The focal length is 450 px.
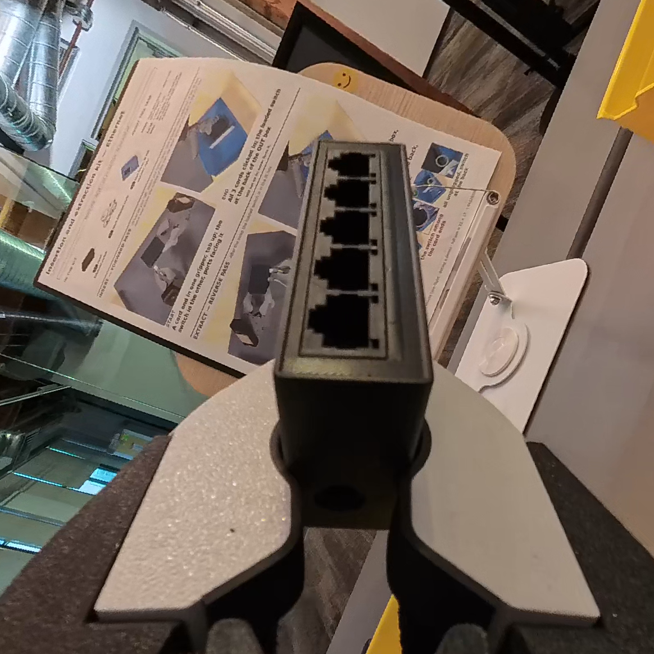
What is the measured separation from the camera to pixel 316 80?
46.9cm

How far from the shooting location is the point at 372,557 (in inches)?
23.29

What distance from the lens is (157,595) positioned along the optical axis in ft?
0.199

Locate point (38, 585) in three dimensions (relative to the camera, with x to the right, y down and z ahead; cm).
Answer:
(-4.1, 3.8, 6.3)

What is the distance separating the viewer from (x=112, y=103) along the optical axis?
3.995 meters

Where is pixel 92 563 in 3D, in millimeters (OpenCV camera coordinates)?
(-35, 36, 66)

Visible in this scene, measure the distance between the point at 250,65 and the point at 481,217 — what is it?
275mm

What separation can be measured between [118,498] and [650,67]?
1.676 feet

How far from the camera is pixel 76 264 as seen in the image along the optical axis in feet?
1.698

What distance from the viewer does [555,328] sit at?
0.461 meters

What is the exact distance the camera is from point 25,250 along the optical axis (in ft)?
14.920

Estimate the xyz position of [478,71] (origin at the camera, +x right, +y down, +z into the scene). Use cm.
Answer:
(114.4, -183.5, 359.6)

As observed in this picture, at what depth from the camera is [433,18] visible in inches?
202.14

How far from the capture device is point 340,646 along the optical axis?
1.841 ft
